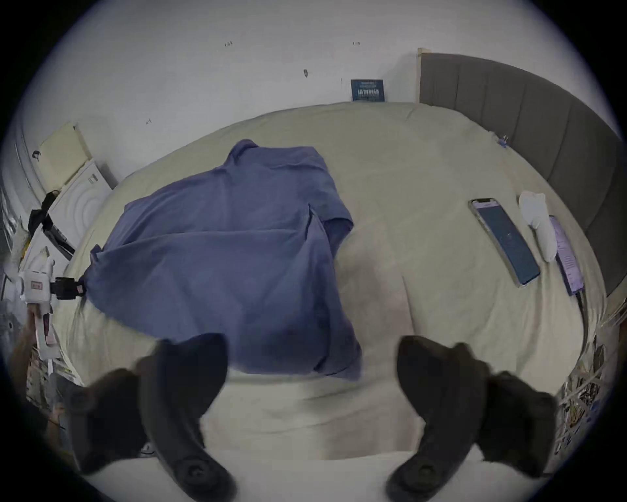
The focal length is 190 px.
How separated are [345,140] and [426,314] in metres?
0.361

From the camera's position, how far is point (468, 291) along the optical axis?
141 millimetres

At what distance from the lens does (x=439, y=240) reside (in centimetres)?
18.0

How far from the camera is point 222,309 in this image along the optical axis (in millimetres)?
177

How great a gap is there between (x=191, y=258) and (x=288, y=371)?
18.7 centimetres

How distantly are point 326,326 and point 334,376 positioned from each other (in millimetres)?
41

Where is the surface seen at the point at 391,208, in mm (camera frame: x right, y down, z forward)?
(97, -54, 216)

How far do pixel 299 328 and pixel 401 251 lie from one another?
0.414ft

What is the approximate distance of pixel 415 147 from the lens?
0.985ft

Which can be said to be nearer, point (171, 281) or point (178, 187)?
point (171, 281)

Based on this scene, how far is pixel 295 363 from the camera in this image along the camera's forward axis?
0.133 meters

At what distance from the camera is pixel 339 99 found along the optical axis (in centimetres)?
75.4

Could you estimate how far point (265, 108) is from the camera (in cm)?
76.3

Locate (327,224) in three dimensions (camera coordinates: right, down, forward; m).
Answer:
(0.015, -0.031, 0.206)

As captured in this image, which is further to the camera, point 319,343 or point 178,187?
point 178,187

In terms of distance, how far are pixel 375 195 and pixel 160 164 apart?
0.991m

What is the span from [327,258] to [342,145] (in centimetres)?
27.6

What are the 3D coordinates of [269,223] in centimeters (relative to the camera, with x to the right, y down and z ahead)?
(-5.5, -3.5, 22.4)

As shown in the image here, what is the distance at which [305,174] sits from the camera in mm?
266

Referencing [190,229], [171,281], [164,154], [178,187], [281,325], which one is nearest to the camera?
[281,325]

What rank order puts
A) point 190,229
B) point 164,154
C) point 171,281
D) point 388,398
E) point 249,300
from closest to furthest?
point 388,398 → point 249,300 → point 171,281 → point 190,229 → point 164,154

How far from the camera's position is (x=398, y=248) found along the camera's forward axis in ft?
0.599

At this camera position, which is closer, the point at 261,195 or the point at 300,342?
the point at 300,342
